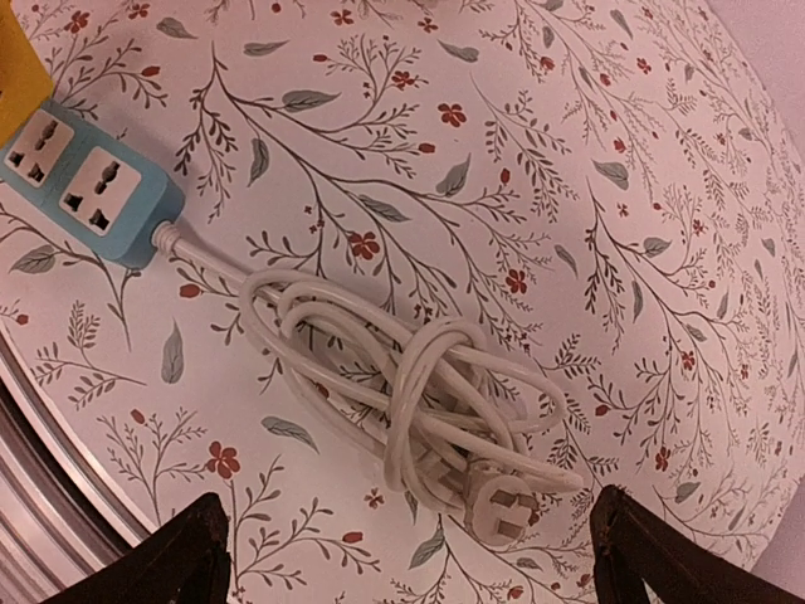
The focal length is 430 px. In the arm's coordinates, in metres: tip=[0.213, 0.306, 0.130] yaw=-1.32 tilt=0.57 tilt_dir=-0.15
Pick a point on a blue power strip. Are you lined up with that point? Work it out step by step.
Blue power strip: at (96, 188)
Going straight down, the gripper lands at: (349, 426)
Error right in the picture: about -0.124 m
Error up in the picture: about 0.111 m
Picture right, in the arm's axes = (cos(yaw), sin(yaw)) = (cos(-1.32), sin(-1.32)) = (0.248, -0.969)
Picture up, in the arm's axes = (-sin(yaw), cos(yaw)) = (0.969, 0.248)
Move = error right * picture right + error up * picture up = -0.124 * (0.248, -0.969) + 0.111 * (0.969, 0.248) = (0.077, 0.148) m
Target = tip + move = (0.213, 0.306) + (0.077, 0.148) = (0.290, 0.454) m
Distance to move = sqrt(0.077^2 + 0.148^2) = 0.167 m
Lined up (within 0.02 m)? 0.167 >= 0.02, so no
